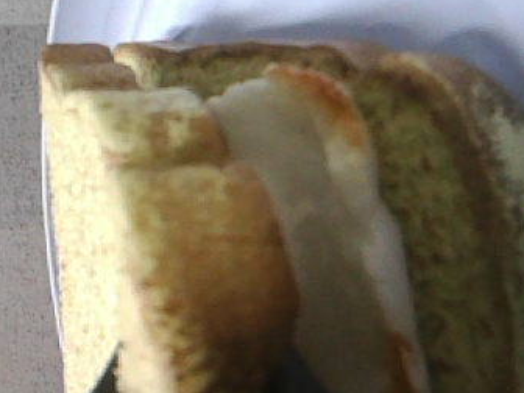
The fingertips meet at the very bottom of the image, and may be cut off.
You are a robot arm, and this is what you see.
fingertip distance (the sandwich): 3 cm
